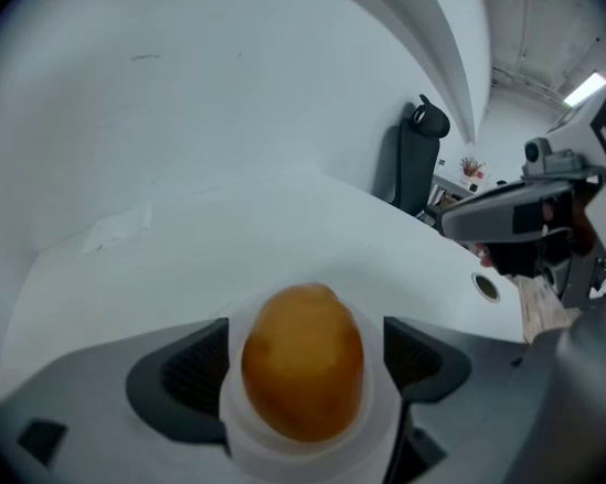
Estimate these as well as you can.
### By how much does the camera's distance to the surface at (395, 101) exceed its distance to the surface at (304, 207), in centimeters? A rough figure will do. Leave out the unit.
19

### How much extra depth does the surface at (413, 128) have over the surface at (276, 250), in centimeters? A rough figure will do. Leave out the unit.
34

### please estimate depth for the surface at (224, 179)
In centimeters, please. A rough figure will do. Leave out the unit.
35

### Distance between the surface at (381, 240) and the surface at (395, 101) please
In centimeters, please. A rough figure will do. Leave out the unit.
68

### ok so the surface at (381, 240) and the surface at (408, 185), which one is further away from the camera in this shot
surface at (408, 185)

